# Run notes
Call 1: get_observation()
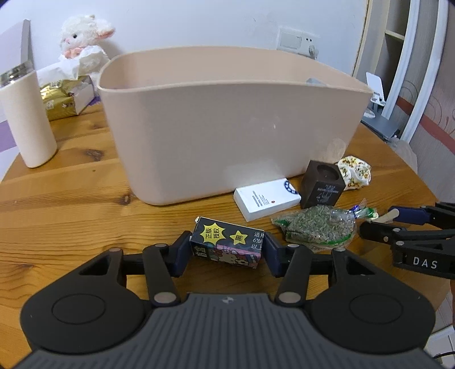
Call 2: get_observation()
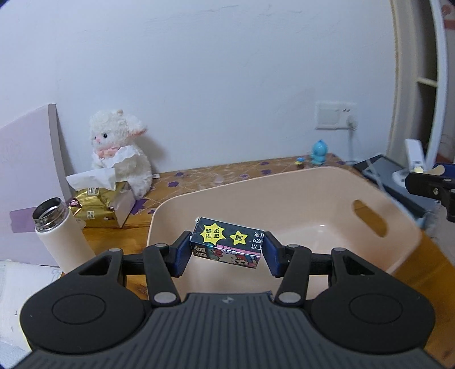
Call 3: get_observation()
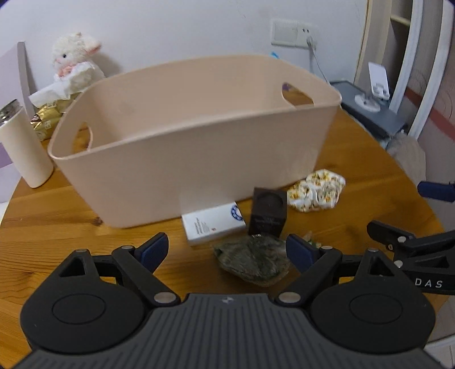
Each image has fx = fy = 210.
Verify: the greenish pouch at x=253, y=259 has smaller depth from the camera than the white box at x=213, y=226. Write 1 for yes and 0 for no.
1

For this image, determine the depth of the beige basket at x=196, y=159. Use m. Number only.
0.164

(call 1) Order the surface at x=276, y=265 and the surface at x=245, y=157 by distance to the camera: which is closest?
surface at x=276, y=265

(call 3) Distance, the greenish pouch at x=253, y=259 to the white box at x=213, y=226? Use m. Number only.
0.057

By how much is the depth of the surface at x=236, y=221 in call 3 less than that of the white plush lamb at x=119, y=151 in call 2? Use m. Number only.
0.226

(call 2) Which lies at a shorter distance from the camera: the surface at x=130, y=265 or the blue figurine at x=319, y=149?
surface at x=130, y=265

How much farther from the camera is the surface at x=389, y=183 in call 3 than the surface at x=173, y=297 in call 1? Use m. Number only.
0.200

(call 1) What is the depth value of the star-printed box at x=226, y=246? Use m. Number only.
0.132

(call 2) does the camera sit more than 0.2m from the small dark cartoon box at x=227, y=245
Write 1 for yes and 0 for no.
0

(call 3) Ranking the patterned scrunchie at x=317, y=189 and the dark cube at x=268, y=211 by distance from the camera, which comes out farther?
patterned scrunchie

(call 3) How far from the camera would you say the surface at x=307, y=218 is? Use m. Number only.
0.225

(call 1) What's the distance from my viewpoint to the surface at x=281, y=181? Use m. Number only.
0.211

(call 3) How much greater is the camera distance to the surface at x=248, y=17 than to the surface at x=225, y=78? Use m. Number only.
0.157

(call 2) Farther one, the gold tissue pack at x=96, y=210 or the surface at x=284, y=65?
surface at x=284, y=65

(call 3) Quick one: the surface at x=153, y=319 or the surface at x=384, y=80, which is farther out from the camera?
surface at x=384, y=80

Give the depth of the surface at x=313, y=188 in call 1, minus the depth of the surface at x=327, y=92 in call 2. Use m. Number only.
-0.374

